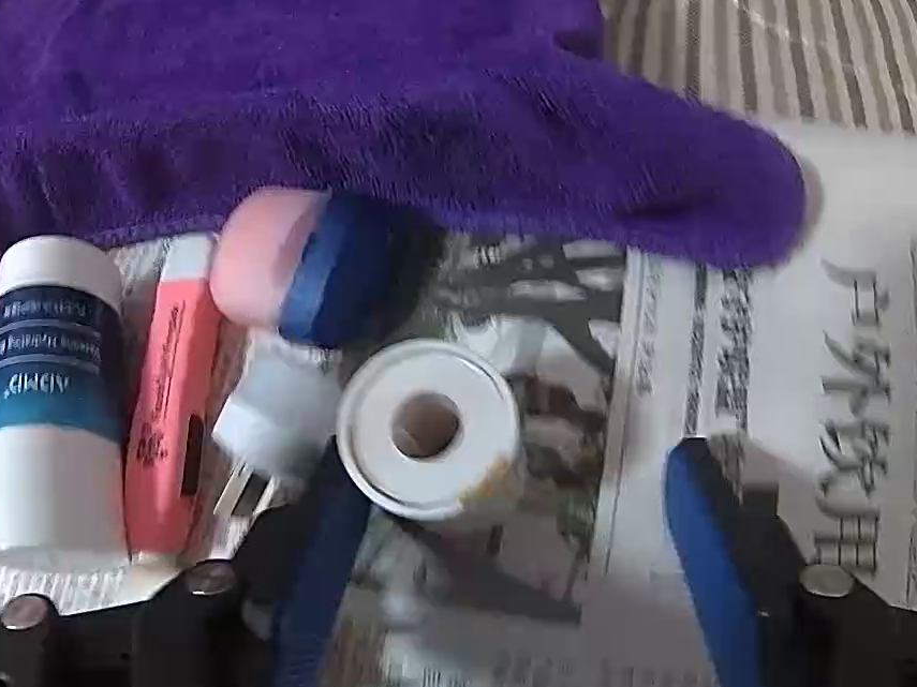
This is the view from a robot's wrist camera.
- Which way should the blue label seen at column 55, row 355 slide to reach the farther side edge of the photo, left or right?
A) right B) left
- A)
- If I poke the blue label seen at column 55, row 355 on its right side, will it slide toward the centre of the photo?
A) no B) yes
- A)
